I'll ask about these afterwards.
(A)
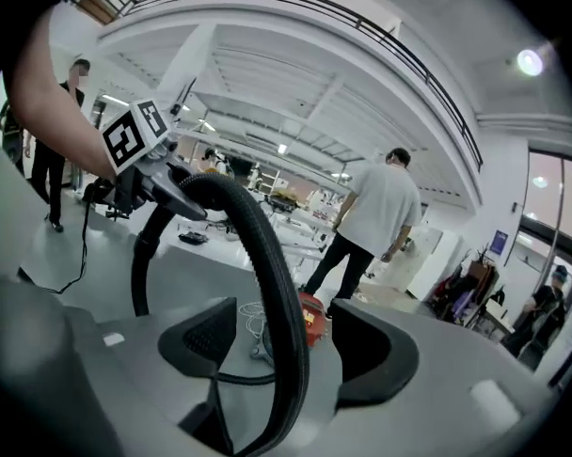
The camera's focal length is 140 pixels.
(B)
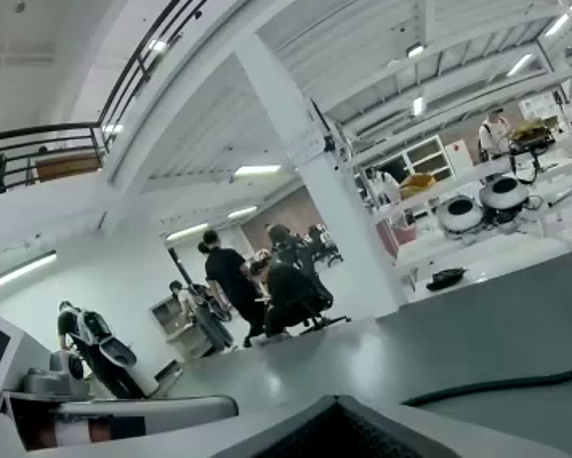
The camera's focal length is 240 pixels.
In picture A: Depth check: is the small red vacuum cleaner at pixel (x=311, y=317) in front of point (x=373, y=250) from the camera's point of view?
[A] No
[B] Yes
B
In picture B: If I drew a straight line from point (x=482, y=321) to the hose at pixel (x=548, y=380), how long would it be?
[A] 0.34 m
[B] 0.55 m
B
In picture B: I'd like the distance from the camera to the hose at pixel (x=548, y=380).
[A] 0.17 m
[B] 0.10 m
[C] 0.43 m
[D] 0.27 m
C
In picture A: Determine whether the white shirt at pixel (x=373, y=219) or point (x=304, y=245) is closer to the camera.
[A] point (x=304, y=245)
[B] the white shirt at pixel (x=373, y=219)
B
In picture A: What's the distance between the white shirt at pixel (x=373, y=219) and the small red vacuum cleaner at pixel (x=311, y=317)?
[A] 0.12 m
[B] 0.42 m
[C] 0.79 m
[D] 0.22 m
C
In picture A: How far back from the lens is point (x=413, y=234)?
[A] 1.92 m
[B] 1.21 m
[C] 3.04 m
C
